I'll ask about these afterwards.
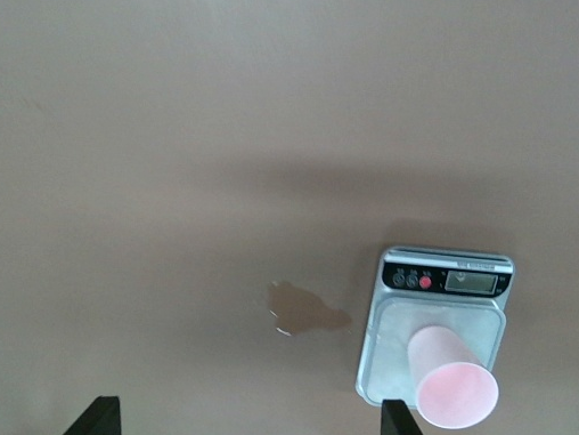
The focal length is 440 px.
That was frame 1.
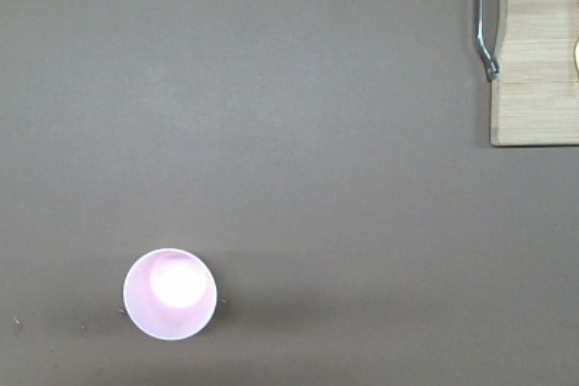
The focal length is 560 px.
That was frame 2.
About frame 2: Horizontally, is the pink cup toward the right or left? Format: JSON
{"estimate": "left"}

